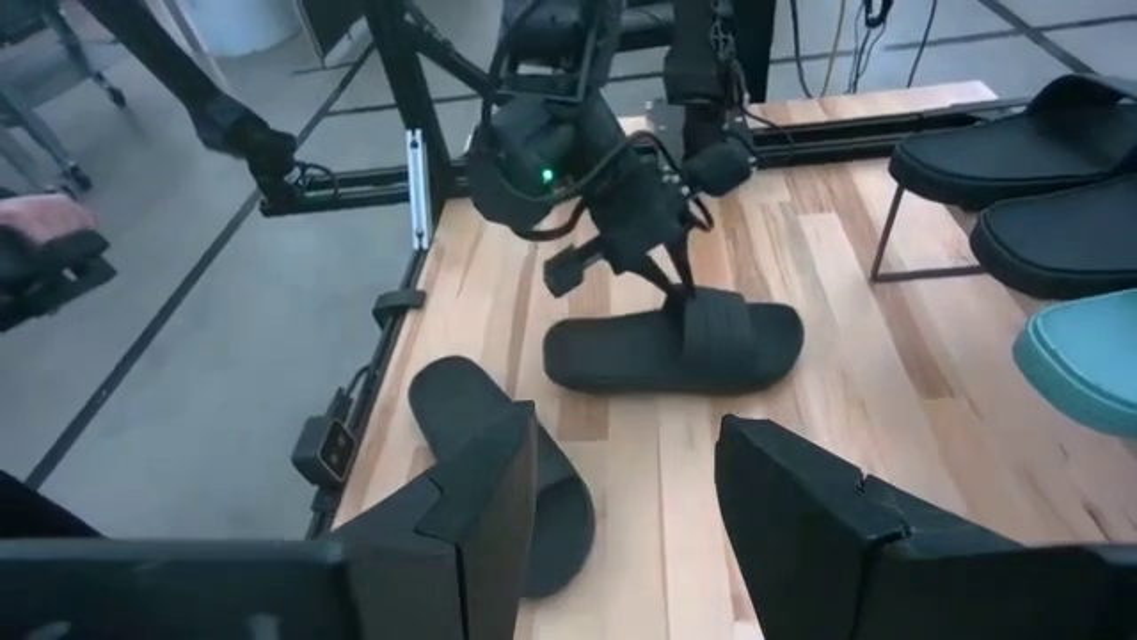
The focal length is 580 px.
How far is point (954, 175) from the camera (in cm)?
40.4
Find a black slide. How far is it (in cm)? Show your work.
Location: (713, 345)
Edge pixels: (544, 341), (802, 341)
Apparent size = 802 - 544 = 258 px
Actual size: about 23.6 cm
Distance from the camera = focal length * actual size / apparent size = 580 * 23.6 / 258 = 53.1 cm
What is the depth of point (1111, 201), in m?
0.369
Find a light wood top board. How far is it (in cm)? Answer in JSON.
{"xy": [906, 393], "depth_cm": 49.1}
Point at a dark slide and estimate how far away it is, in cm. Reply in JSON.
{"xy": [1056, 148], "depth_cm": 41.5}
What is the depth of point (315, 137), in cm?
304.6
